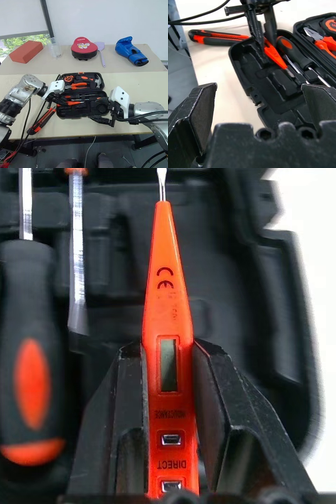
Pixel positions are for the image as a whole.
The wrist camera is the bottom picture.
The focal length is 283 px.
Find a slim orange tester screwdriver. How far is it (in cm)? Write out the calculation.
Pixel: (165, 313)
Opposite edges: (162, 198), (172, 482)
Span in pixels = sqrt((172 - 162)^2 + (482 - 198)^2) = 284 px
True span ≈ 9.5 cm
Depth = focal length * true span / span in pixels = 283 * 9.5 / 284 = 9.5 cm
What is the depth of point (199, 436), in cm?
8.2
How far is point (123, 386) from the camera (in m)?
0.068
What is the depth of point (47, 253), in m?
0.120
